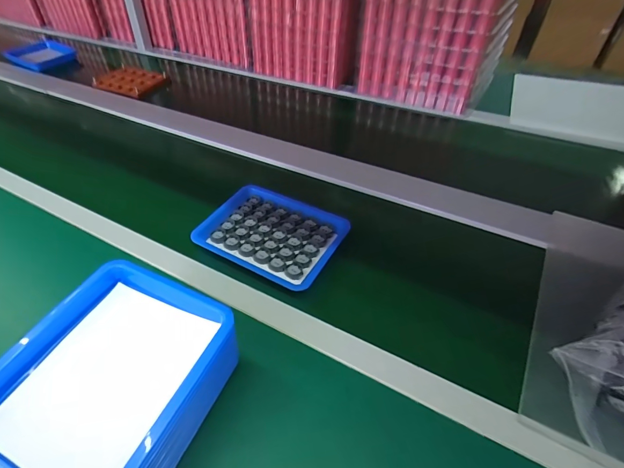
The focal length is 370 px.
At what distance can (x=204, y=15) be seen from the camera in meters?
1.116

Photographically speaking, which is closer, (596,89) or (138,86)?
(138,86)

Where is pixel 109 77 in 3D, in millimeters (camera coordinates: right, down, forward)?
(-613, -474, 1057)

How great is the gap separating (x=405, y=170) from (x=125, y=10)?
1122mm

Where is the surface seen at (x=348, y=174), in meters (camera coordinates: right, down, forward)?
(0.105, -0.179, 1.118)

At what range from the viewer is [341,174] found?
113.7 cm

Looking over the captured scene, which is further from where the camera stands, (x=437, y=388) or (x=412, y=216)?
(x=412, y=216)

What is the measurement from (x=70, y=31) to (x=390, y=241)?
154.1 centimetres

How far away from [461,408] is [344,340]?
14.6cm

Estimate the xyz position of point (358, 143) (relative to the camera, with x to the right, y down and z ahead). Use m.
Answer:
(0.136, -0.272, 1.127)

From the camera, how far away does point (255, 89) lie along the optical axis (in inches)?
46.09

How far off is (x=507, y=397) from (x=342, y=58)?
0.856m

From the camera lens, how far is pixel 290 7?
95.1 cm

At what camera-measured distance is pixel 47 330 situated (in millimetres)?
355

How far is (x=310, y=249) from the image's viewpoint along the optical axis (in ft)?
1.934

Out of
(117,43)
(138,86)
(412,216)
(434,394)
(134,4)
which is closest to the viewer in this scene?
(434,394)

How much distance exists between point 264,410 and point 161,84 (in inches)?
40.04

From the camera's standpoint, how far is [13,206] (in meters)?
1.039

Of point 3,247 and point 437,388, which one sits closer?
point 437,388

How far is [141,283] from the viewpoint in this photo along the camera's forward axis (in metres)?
0.413

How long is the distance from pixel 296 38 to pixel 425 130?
1.391ft

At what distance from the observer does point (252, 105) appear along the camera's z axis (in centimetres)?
122.3

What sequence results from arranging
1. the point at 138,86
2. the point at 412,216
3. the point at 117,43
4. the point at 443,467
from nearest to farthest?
the point at 443,467 < the point at 412,216 < the point at 138,86 < the point at 117,43
